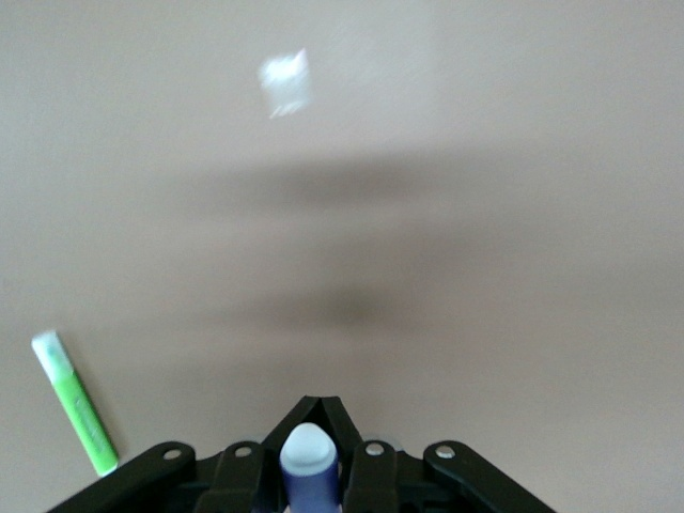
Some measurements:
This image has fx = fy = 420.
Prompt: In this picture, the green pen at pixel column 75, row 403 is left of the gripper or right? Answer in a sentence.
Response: Pretty sure it's left.

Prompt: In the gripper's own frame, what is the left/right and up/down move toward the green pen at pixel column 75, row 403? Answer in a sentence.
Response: The sideways and vertical offset from the gripper's axis to the green pen at pixel column 75, row 403 is 19.9 centimetres to the left and 6.1 centimetres down.

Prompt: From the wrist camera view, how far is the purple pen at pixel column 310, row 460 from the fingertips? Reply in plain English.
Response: Around 5.1 centimetres to the purple pen at pixel column 310, row 460.

